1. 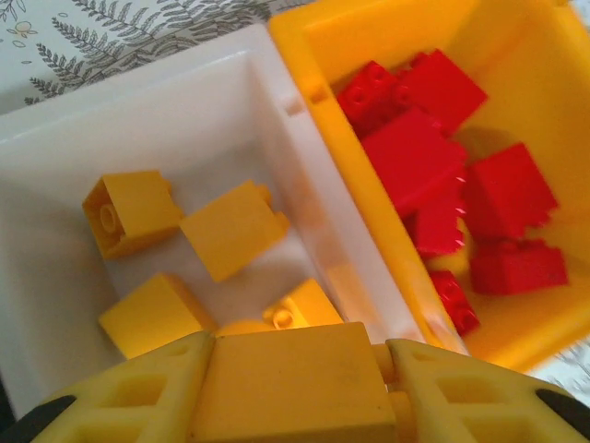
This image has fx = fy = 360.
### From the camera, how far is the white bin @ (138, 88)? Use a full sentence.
Looking through the camera, the white bin @ (138, 88) is about 12.2 cm away.

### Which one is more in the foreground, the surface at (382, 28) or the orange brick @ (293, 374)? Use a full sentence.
Between the surface at (382, 28) and the orange brick @ (293, 374), the one closer to the camera is the orange brick @ (293, 374).

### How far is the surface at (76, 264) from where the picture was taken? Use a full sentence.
The distance from the camera to the surface at (76, 264) is 15.6 cm.

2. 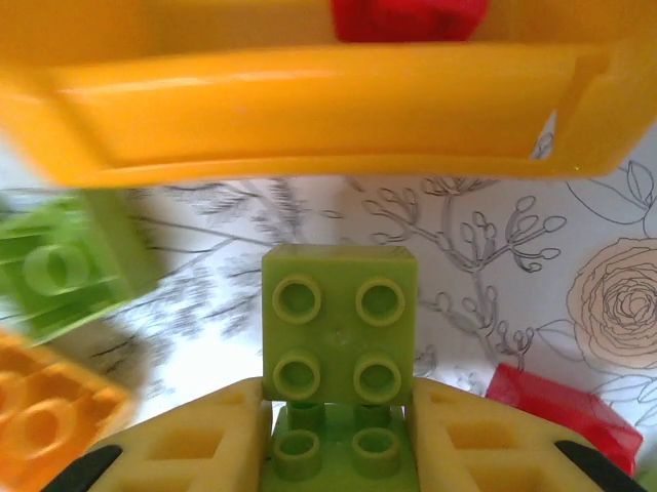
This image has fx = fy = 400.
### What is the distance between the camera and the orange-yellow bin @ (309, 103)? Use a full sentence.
The distance from the camera to the orange-yellow bin @ (309, 103) is 7.3 cm.

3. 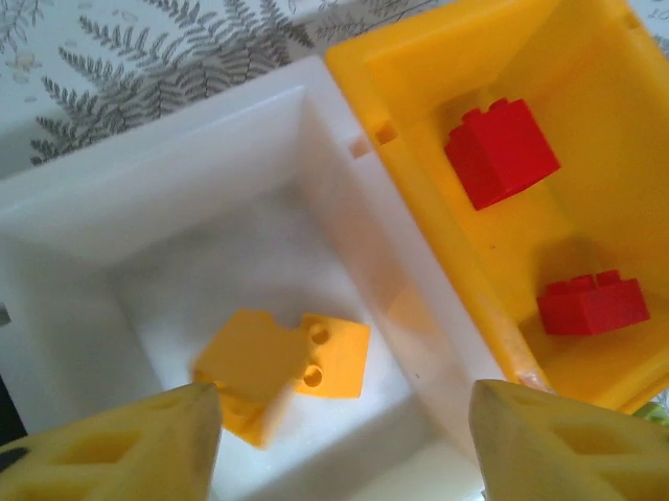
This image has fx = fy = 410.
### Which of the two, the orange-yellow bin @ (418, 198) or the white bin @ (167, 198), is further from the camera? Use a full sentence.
Of the pair the orange-yellow bin @ (418, 198) and the white bin @ (167, 198), the one farther out is the white bin.

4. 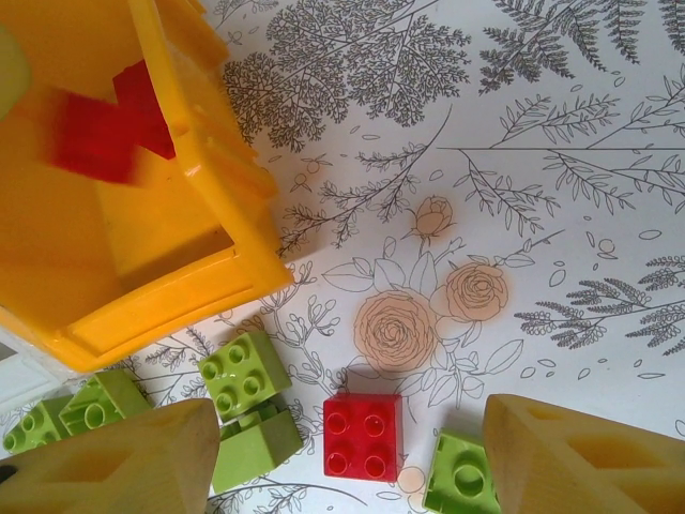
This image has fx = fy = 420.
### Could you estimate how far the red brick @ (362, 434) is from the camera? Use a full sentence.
In camera coordinates, the red brick @ (362, 434) has a depth of 17.4 cm.

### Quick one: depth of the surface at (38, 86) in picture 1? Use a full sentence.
Measured from the camera, the surface at (38, 86) in picture 1 is 19.8 cm away.

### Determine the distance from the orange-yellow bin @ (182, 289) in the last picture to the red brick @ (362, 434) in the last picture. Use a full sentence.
From the orange-yellow bin @ (182, 289) in the last picture to the red brick @ (362, 434) in the last picture it is 9.9 cm.

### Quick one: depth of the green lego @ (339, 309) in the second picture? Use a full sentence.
The green lego @ (339, 309) in the second picture is at a depth of 8.3 cm.

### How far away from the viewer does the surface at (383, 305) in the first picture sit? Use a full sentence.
Relative to the camera, the surface at (383, 305) in the first picture sits at a depth of 11.9 cm.

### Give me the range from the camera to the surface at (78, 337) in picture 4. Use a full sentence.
The surface at (78, 337) in picture 4 sits 19.1 cm from the camera.

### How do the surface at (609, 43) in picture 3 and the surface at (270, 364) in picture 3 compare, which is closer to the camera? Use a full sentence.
Of the surface at (609, 43) in picture 3 and the surface at (270, 364) in picture 3, the one in front from the camera's view is the surface at (270, 364) in picture 3.

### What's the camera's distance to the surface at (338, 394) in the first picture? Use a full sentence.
The distance between the lens and the surface at (338, 394) in the first picture is 6.4 cm.

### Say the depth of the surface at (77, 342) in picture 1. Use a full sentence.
Measured from the camera, the surface at (77, 342) in picture 1 is 13.0 cm away.

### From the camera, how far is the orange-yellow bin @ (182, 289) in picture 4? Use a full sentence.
Along the camera's viewing axis, the orange-yellow bin @ (182, 289) in picture 4 is 18.2 cm out.

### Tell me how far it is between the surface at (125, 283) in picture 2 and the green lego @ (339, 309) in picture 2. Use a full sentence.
The green lego @ (339, 309) in picture 2 lies at a distance from the surface at (125, 283) in picture 2 of about 5.8 cm.

